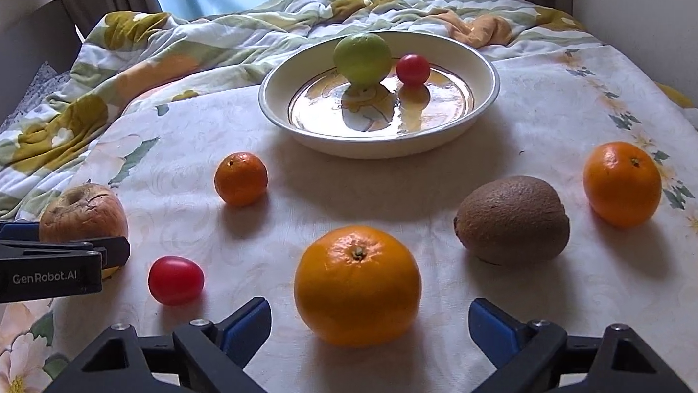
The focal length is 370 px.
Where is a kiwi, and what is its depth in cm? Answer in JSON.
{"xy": [513, 219], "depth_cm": 17.1}
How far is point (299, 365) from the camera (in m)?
0.16
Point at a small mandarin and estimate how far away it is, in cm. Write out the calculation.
Location: (241, 178)
Endpoints: (241, 152), (241, 207)
Size in pixels = 207 − 152 = 55 px
Real size ≈ 3.6 cm
Distance = focal length × real size ÷ size in pixels = 370 × 3.6 ÷ 55 = 24.2 cm
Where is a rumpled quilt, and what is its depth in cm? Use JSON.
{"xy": [142, 53], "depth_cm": 80.9}
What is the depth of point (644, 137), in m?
0.25
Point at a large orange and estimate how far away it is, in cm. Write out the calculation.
Location: (358, 285)
Endpoints: (293, 286), (421, 286)
Size in pixels = 421 − 293 = 128 px
Real size ≈ 5.5 cm
Distance = focal length × real size ÷ size in pixels = 370 × 5.5 ÷ 128 = 15.9 cm
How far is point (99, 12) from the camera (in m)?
1.03
